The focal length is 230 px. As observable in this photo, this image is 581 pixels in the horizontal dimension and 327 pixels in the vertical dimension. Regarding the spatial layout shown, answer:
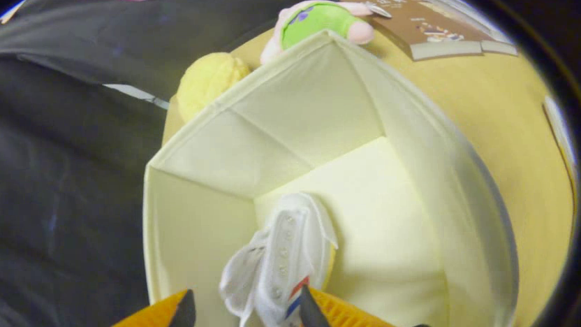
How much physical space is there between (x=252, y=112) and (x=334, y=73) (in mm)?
70

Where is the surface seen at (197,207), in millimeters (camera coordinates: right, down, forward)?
(-91, 47, 208)

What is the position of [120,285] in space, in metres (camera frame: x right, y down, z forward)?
(-0.441, 0.350, 0.393)

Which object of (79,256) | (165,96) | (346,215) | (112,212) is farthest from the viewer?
(165,96)

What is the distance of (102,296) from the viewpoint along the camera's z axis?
12.99 inches

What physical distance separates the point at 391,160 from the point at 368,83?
11.3 centimetres

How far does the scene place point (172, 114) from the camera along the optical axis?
2.149 ft

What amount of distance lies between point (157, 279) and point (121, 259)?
503mm

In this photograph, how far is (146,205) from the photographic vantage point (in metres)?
0.159

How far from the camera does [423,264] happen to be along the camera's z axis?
0.181 m

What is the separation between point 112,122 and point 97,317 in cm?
70.7

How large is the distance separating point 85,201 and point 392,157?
68.7cm

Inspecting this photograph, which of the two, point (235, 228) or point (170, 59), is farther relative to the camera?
point (170, 59)

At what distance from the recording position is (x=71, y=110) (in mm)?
471

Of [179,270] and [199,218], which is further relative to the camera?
[199,218]

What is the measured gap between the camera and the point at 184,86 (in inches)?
16.24

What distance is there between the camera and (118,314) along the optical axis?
0.334 metres

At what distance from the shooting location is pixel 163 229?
16.0 centimetres

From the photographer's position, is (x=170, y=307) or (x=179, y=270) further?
(x=179, y=270)

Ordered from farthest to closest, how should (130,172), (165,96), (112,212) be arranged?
(165,96), (130,172), (112,212)

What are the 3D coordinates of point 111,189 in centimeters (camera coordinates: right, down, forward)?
(-51.3, 5.9, 51.5)

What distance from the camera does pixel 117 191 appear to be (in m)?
0.528

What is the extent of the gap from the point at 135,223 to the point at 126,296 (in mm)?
253
